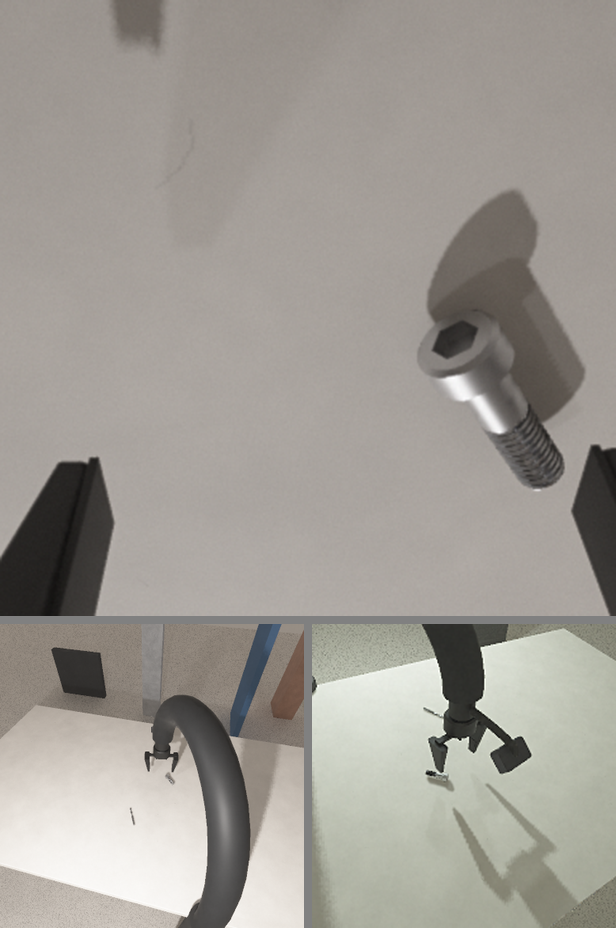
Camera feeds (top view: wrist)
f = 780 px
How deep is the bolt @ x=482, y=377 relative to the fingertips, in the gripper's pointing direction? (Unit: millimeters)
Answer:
25
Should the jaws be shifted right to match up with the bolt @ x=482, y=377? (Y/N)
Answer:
Y
